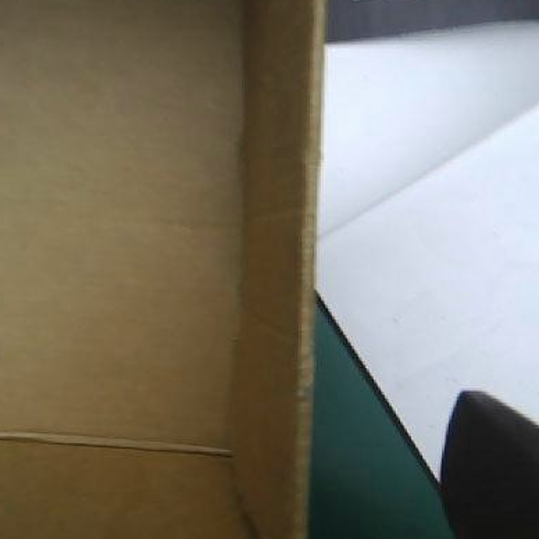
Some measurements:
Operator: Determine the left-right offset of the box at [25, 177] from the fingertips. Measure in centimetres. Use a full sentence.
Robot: In the left-right direction, the box at [25, 177] is displaced from the claw by 6 centimetres to the left.
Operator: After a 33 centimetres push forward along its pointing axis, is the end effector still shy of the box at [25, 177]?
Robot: no
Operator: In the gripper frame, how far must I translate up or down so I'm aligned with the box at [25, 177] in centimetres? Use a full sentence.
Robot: The up/down move of the end effector in its own frame that lines it up with the box at [25, 177] is 1 centimetre up.
